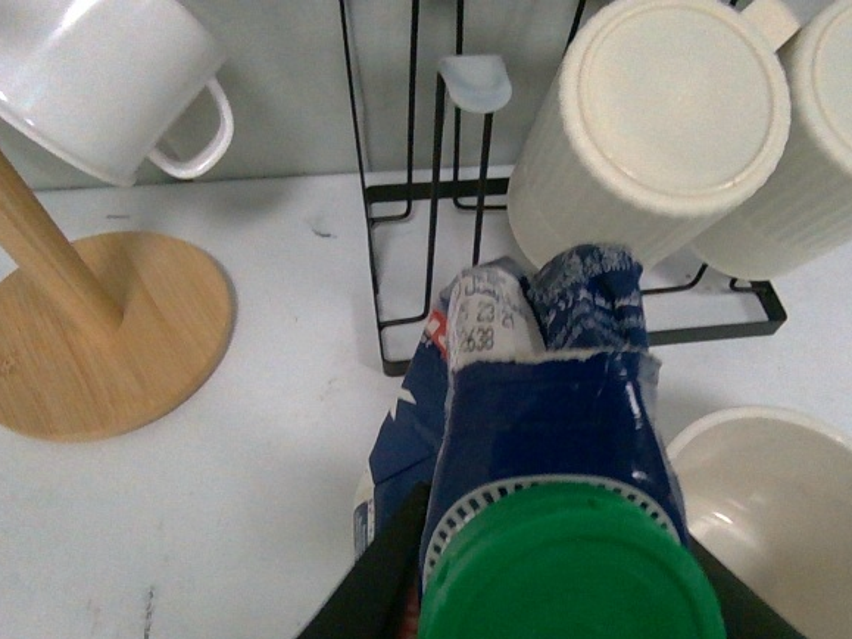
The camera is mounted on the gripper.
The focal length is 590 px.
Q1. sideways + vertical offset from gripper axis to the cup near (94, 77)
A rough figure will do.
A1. 13 centimeters left; 6 centimeters up

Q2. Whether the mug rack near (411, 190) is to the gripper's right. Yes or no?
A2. No

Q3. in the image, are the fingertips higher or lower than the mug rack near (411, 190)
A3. Lower

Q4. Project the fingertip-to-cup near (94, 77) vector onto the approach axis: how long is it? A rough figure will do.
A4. 13 centimeters

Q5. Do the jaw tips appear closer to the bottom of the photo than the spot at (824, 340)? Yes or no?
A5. Yes

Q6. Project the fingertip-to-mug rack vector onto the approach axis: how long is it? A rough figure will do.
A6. 28 centimeters

